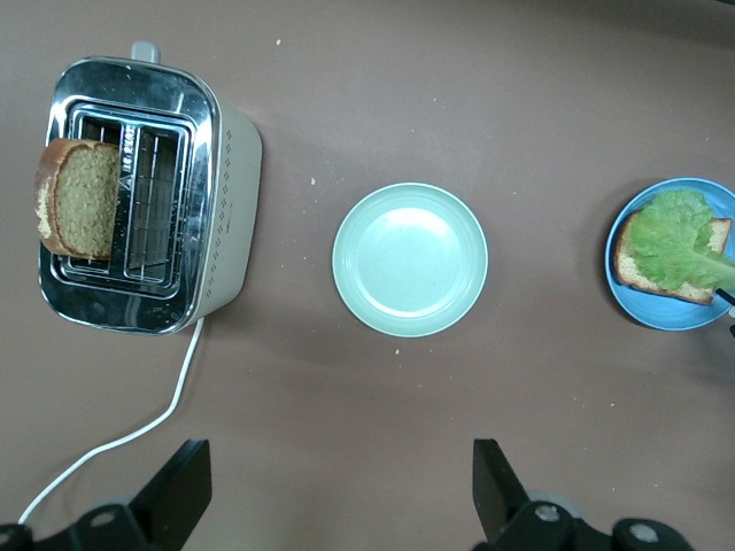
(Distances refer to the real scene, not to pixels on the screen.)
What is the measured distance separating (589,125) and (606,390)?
361 mm

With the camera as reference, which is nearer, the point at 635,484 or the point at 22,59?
the point at 22,59

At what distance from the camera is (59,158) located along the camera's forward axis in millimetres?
358

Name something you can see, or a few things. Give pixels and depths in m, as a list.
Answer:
- table (345, 379): 0.613 m

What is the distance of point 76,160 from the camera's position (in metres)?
0.371

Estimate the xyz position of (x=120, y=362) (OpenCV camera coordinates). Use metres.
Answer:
(-0.346, 0.113, 0.608)

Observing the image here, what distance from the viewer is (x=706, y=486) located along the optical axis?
0.635m

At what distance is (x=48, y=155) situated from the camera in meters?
0.358

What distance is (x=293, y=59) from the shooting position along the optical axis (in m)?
0.560

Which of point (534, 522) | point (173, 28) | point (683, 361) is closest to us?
point (534, 522)

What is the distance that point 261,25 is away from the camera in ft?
1.821

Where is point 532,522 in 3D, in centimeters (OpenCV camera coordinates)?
(3.7, 5.6, 10.1)

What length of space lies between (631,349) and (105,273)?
646 millimetres

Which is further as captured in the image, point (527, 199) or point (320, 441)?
point (320, 441)

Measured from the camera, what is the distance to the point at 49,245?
1.219 ft

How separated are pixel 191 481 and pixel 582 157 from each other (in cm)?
59.6

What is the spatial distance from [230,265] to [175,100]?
18.3 cm

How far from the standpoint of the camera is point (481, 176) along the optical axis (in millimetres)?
580
